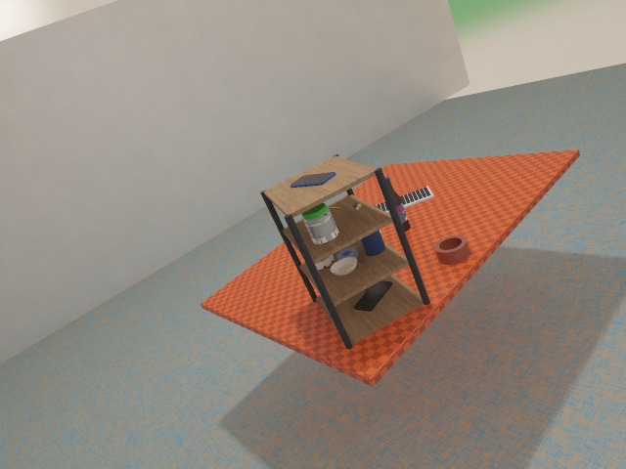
The z-distance from the camera to the bowl at column 343, row 266 is 1.42 m.
Relative to the camera, the mug at column 374, row 243 sits at a depth of 1.39 m.
The phone at column 373, row 296 is at a depth of 1.46 m.
The spot at column 430, row 361 has a depth from the camera of 2.09 m.
Subtracting the depth of the spot at column 620, row 372 from that of the spot at column 396, row 382 gives 0.40 m.
